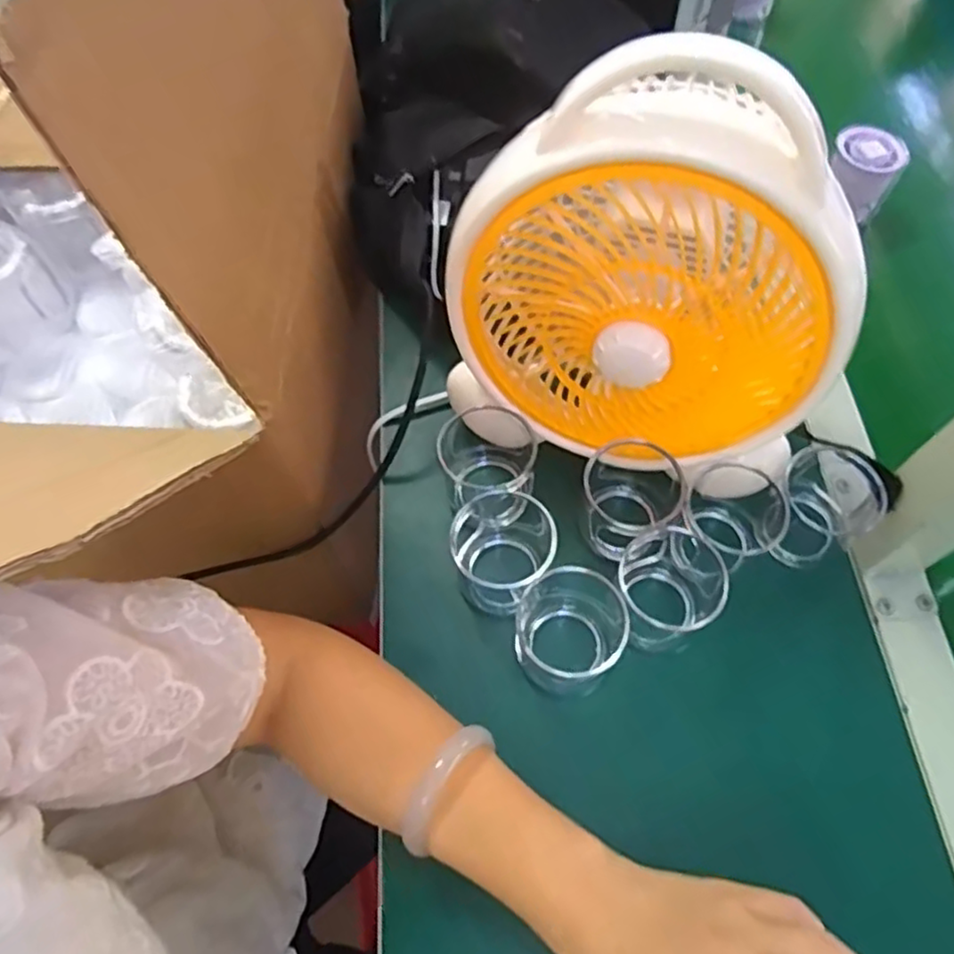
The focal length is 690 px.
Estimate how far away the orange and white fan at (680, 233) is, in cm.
37.3
